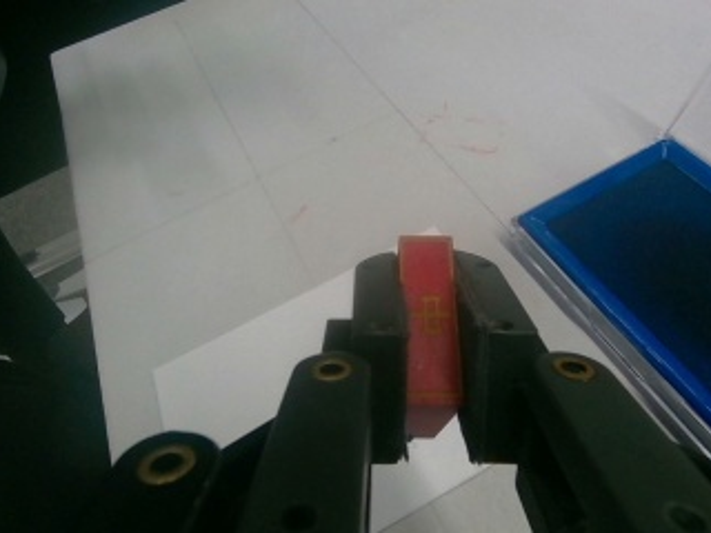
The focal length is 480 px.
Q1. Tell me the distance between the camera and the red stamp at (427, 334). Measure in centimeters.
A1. 8.9 centimetres

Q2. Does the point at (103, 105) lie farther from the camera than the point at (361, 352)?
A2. yes

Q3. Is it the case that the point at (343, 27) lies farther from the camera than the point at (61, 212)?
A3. no

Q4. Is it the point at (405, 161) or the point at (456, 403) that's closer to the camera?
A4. the point at (456, 403)

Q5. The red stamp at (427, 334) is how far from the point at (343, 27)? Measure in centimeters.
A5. 32.0 centimetres

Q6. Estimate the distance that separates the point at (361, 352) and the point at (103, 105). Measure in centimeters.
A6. 35.9 centimetres

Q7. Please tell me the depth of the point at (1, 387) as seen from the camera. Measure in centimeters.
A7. 23.3 centimetres

